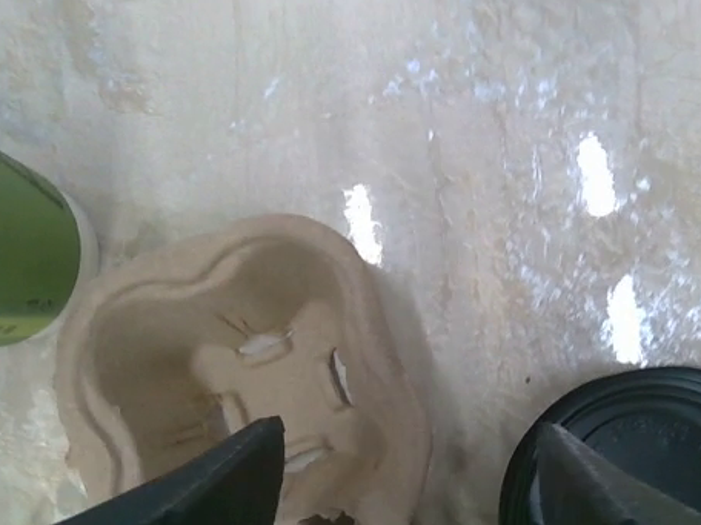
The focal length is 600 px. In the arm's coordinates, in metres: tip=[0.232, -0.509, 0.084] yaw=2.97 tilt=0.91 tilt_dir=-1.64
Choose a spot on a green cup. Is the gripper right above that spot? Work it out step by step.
Green cup: at (17, 243)
Spot straight below the gripper: (421, 430)
Gap right in the image: about -0.121 m
Gap up in the image: about 0.055 m
Image right, in the arm's axes = (cos(yaw), sin(yaw)) = (cos(2.97), sin(2.97)) = (-0.985, 0.171)
Image up, in the arm's axes = (-sin(yaw), cos(yaw)) = (-0.171, -0.985)
Move = gap right * image right + gap up * image up = -0.121 * (-0.985, 0.171) + 0.055 * (-0.171, -0.985) = (0.110, -0.075) m
Target = tip + move = (0.232, -0.509) + (0.110, -0.075) = (0.342, -0.584) m
Length of the move = sqrt(0.110^2 + (-0.075)^2) = 0.133 m
Lined up (within 0.02 m)? 0.133 >= 0.02, so no
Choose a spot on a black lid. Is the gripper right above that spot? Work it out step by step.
Black lid: at (680, 427)
Spot straight below the gripper: (421, 430)
Gap right in the image: about 0.075 m
Gap up in the image: about 0.000 m
Image right, in the arm's axes = (cos(yaw), sin(yaw)) = (cos(2.97), sin(2.97)) = (-0.985, 0.171)
Image up, in the arm's axes = (-sin(yaw), cos(yaw)) = (-0.171, -0.985)
Move = gap right * image right + gap up * image up = 0.075 * (-0.985, 0.171) + 0.000 * (-0.171, -0.985) = (-0.074, 0.013) m
Target = tip + move = (0.232, -0.509) + (-0.074, 0.013) = (0.158, -0.496) m
Length of the move = sqrt((-0.074)^2 + 0.013^2) = 0.075 m
Lined up (within 0.02 m)? 0.075 >= 0.02, so no
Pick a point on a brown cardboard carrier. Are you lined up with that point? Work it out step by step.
Brown cardboard carrier: at (252, 320)
Spot straight below the gripper: (421, 430)
Gap right in the image: about -0.064 m
Gap up in the image: about 0.035 m
Image right, in the arm's axes = (cos(yaw), sin(yaw)) = (cos(2.97), sin(2.97)) = (-0.985, 0.171)
Image up, in the arm's axes = (-sin(yaw), cos(yaw)) = (-0.171, -0.985)
Move = gap right * image right + gap up * image up = -0.064 * (-0.985, 0.171) + 0.035 * (-0.171, -0.985) = (0.057, -0.045) m
Target = tip + move = (0.232, -0.509) + (0.057, -0.045) = (0.289, -0.554) m
Length of the move = sqrt(0.057^2 + (-0.045)^2) = 0.073 m
Lined up (within 0.02 m)? 0.073 >= 0.02, so no
